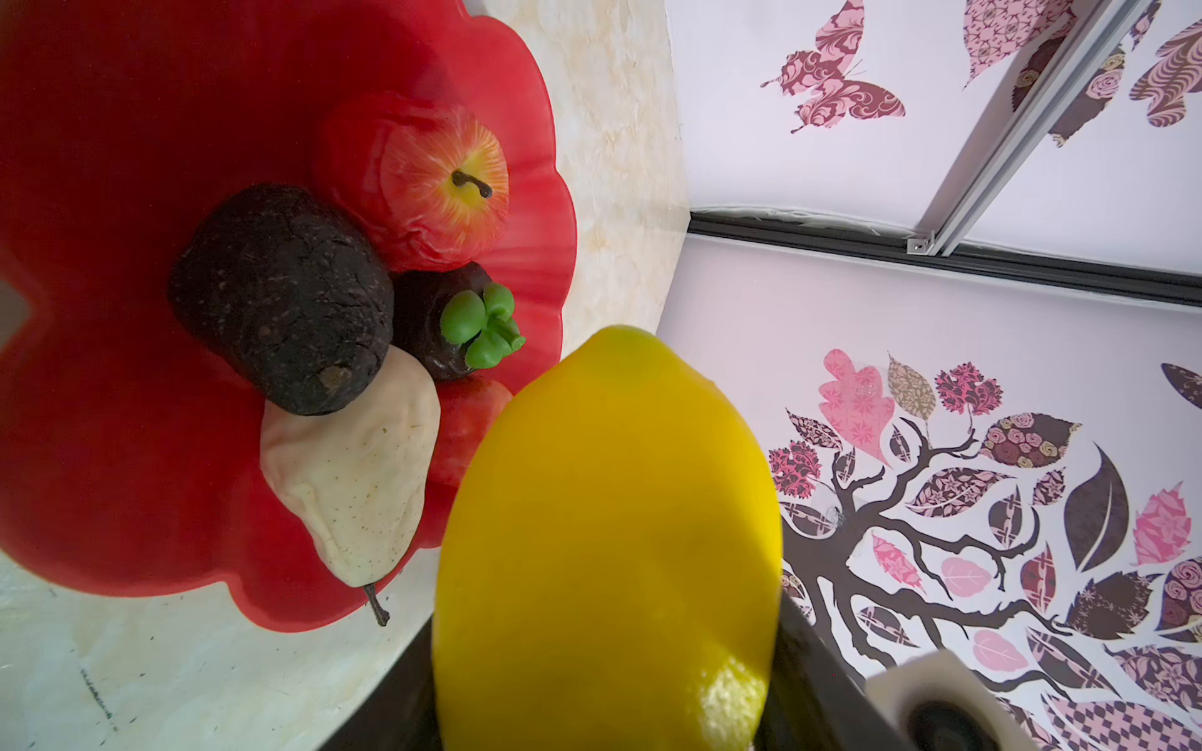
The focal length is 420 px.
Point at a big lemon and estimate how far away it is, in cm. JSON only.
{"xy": [628, 491], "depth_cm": 6.8}
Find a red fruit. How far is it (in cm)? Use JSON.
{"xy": [473, 400], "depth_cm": 22.6}
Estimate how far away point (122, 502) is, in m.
0.114
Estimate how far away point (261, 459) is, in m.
0.154
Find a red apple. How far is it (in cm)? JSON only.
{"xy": [407, 160], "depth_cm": 14.8}
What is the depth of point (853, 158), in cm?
64.5
